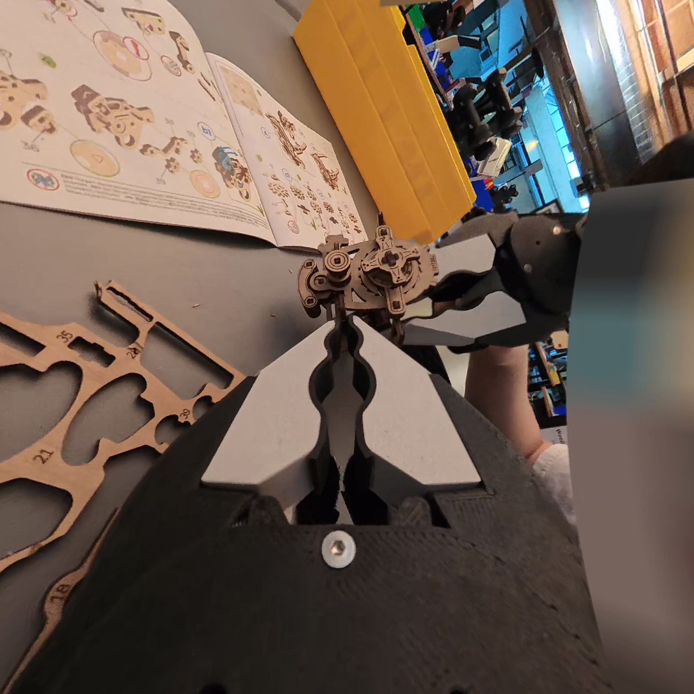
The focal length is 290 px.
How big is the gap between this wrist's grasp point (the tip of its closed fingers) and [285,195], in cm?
12.0

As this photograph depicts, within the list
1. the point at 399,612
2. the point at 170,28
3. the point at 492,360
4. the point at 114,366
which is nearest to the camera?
the point at 399,612

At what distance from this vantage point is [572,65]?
4.270 meters

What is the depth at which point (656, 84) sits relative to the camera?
3772mm

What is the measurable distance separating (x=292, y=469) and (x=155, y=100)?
0.613 ft

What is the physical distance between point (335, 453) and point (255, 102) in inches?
10.18

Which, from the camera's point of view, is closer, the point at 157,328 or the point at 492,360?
the point at 157,328

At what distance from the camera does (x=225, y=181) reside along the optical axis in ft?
0.533

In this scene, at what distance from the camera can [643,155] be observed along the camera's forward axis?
4047 mm

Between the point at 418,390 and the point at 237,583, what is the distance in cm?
6.3

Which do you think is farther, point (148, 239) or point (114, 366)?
point (148, 239)

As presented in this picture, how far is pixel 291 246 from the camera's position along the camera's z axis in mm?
201

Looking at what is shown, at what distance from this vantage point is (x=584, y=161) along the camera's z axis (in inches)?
185.57

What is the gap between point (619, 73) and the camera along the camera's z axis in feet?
12.807

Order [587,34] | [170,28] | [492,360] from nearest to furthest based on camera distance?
[170,28] → [492,360] → [587,34]

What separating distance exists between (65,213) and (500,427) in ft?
1.273

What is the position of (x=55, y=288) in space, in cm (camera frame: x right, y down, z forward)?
(-9.6, -1.9, 9.5)

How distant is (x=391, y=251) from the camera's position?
14.5 centimetres

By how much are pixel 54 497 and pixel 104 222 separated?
97 millimetres

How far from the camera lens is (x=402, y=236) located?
38.2cm

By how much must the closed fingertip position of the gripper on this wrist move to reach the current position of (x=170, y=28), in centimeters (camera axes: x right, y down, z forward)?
(-9.8, -16.3, 0.9)

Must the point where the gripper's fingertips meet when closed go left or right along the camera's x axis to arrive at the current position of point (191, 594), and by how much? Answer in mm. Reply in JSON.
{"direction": "left", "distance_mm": 24}

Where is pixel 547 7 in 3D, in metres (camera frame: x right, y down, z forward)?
(2.900, -4.909, 4.213)

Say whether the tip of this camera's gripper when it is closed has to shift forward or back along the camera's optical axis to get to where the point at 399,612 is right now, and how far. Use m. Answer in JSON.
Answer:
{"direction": "back", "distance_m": 0.109}

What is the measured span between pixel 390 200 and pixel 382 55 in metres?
0.136

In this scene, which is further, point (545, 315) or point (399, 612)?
point (545, 315)

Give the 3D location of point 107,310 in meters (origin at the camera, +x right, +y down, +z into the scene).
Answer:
(-0.084, -0.013, 0.102)
